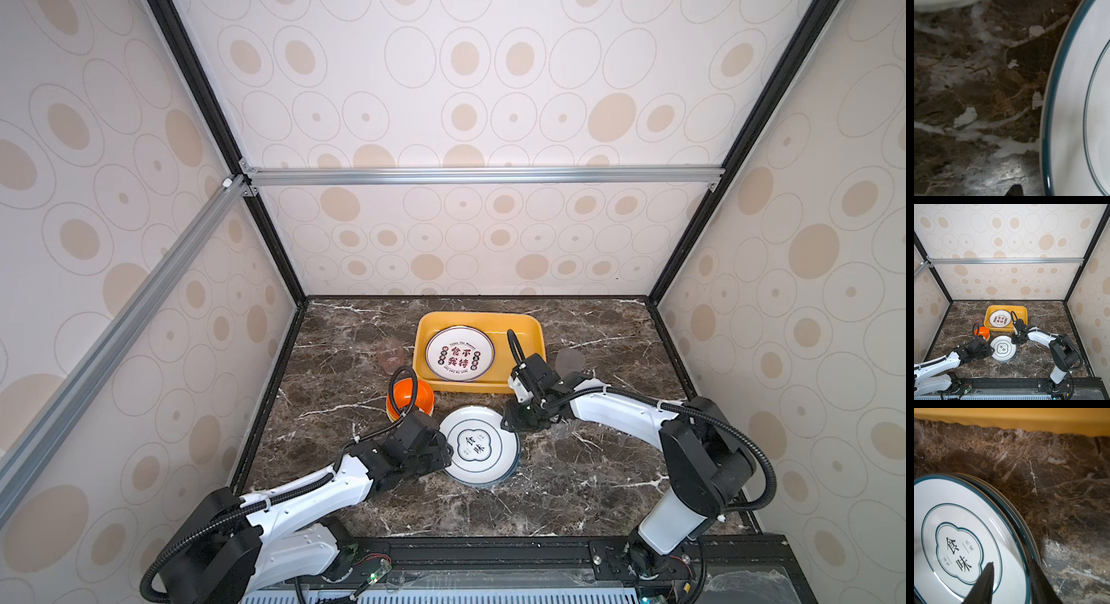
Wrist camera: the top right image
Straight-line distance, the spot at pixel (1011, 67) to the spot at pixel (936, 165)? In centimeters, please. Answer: approx 5.9 centimeters
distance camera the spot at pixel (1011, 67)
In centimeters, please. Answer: 12.6 centimeters from the camera.
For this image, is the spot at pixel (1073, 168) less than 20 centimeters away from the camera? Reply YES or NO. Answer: YES
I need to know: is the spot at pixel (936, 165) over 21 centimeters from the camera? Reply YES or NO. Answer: NO
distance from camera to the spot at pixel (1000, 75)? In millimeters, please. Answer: It's 125 millimeters away.
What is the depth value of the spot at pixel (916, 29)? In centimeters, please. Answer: I'd estimate 11.5 centimeters.
